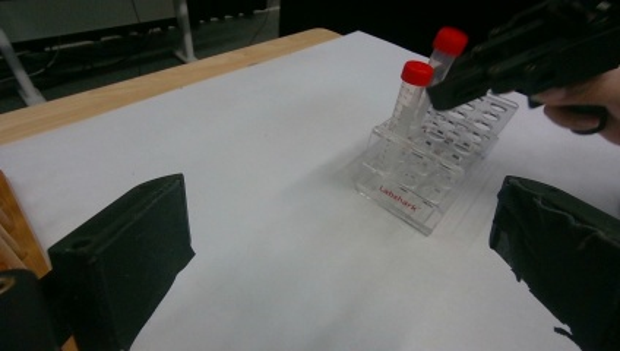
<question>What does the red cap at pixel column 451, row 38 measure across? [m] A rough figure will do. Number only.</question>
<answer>0.02</answer>
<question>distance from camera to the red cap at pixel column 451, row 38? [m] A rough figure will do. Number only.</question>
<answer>0.22</answer>
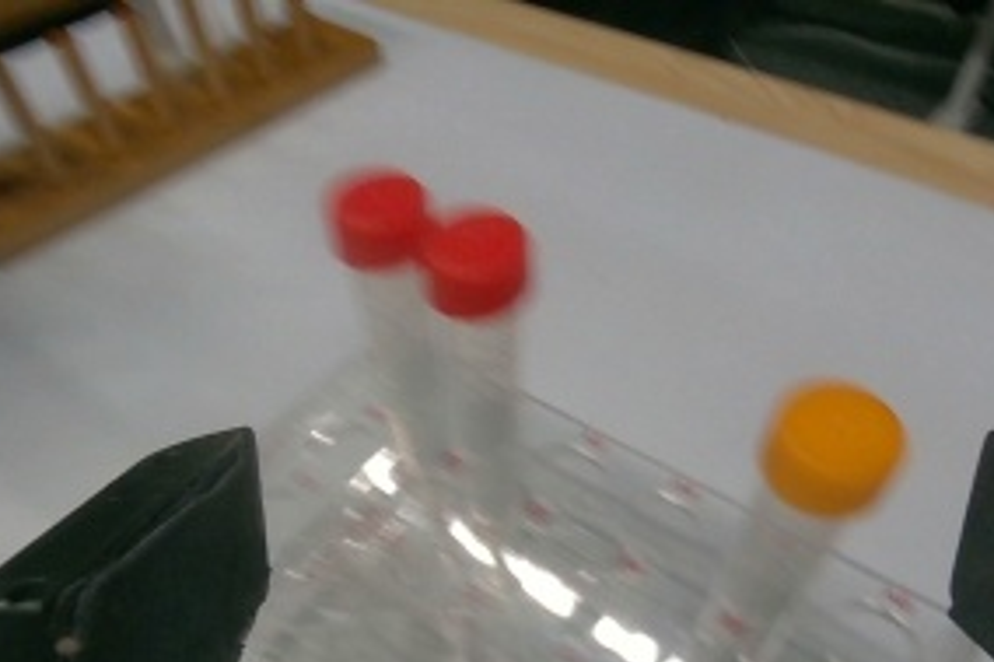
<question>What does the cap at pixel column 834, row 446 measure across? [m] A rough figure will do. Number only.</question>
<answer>0.02</answer>
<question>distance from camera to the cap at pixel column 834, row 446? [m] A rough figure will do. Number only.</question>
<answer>0.12</answer>
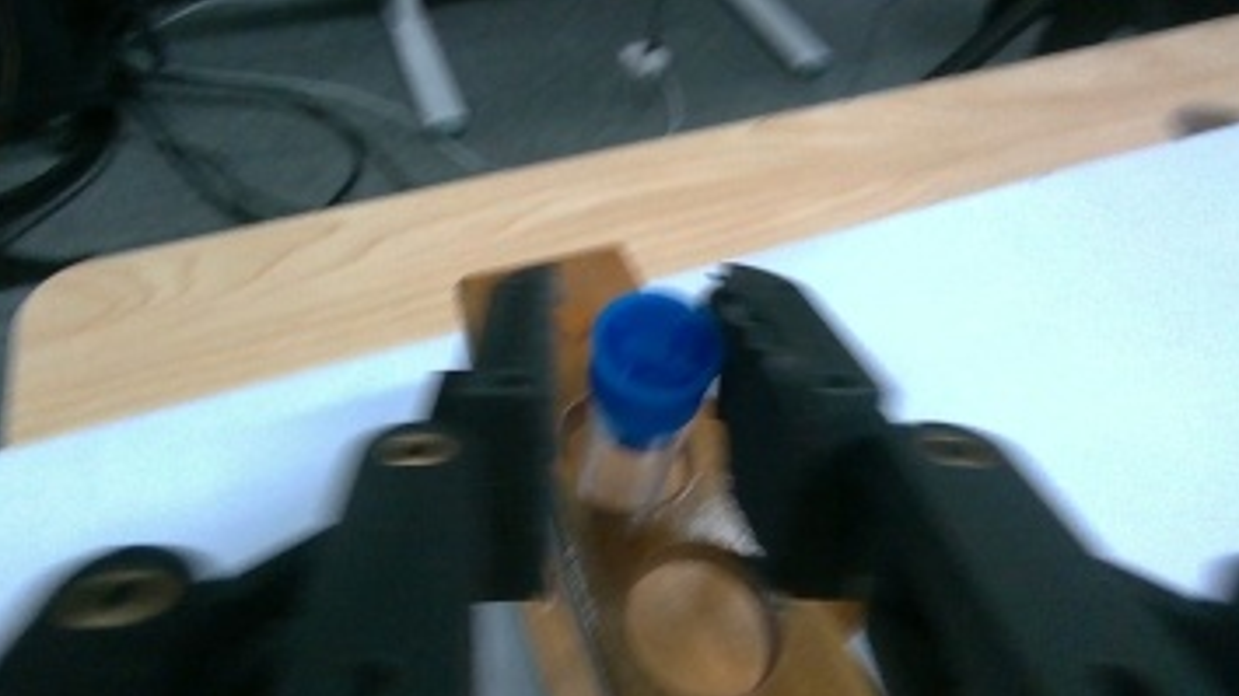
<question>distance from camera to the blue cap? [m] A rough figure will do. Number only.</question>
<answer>0.09</answer>
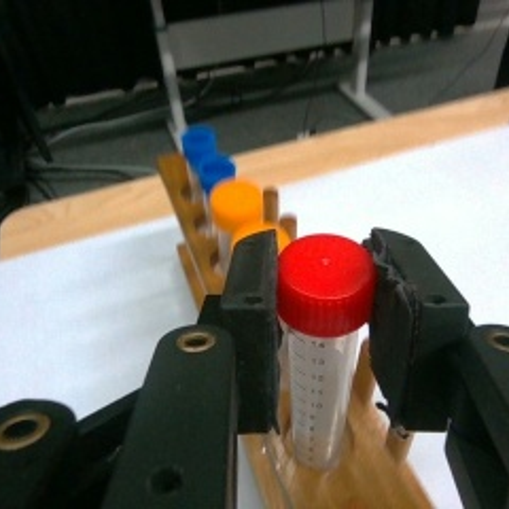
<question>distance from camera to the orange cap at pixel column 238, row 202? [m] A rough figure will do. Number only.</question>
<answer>0.18</answer>
